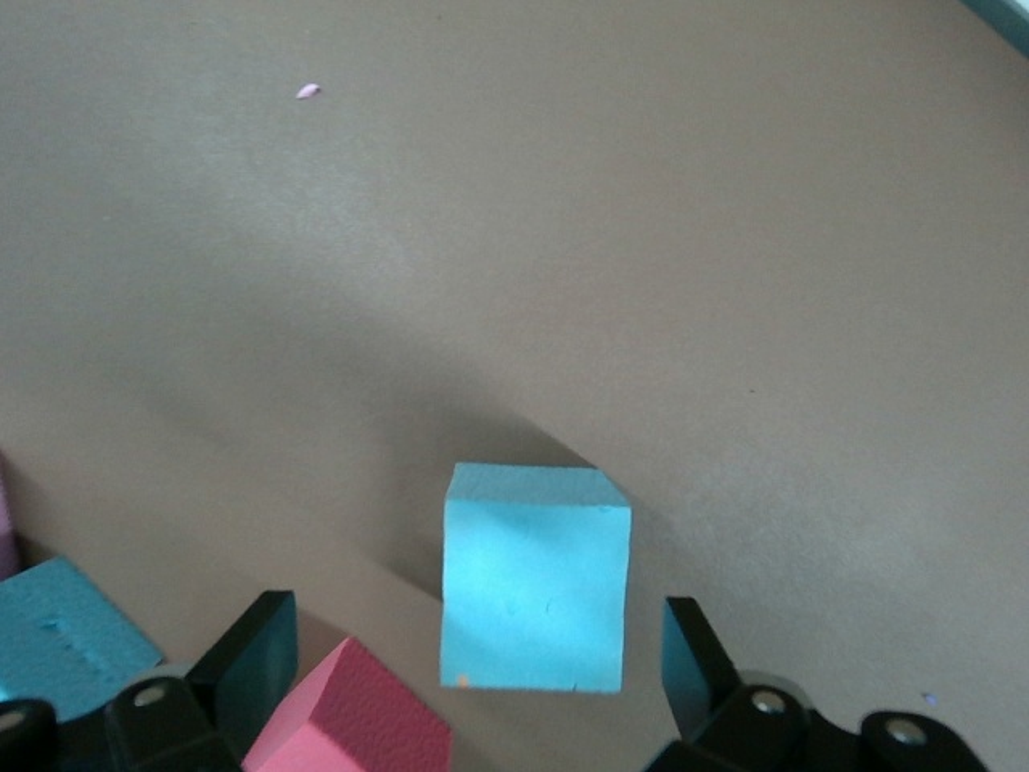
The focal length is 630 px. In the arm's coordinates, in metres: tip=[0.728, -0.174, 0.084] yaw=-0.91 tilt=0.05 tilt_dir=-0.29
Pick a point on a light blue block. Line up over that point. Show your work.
Light blue block: pixel (534, 534)
Spot straight below the gripper: (482, 585)
Gap right in the image ~ 0.017 m
Gap up in the image ~ 0.016 m
Image right, in the arm's axes = (cos(yaw), sin(yaw)) = (cos(-0.91), sin(-0.91)) = (0.614, -0.790)
Image up, in the arm's axes = (-sin(yaw), cos(yaw)) = (0.790, 0.614)
Move = gap right * image right + gap up * image up = 0.017 * (0.614, -0.790) + 0.016 * (0.790, 0.614) = (0.023, -0.004) m
Target = tip + move = (0.728, -0.174) + (0.023, -0.004) = (0.751, -0.178) m
Distance to move = sqrt(0.023**2 + (-0.004)**2) = 0.023 m
Lined up already (within 0.02 m)? 0.023 >= 0.02, so no
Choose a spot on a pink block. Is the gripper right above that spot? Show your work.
Pink block: pixel (351, 716)
Spot straight below the gripper: (482, 585)
Gap right in the image ~ -0.049 m
Gap up in the image ~ -0.055 m
Image right, in the arm's axes = (cos(yaw), sin(yaw)) = (cos(-0.91), sin(-0.91)) = (0.614, -0.790)
Image up, in the arm's axes = (-sin(yaw), cos(yaw)) = (0.790, 0.614)
Move = gap right * image right + gap up * image up = -0.049 * (0.614, -0.790) + (-0.055) * (0.790, 0.614) = (-0.074, 0.005) m
Target = tip + move = (0.728, -0.174) + (-0.074, 0.005) = (0.654, -0.169) m
Distance to move = sqrt((-0.074)**2 + 0.005**2) = 0.074 m
Lined up (within 0.02 m)? 0.074 >= 0.02, so no
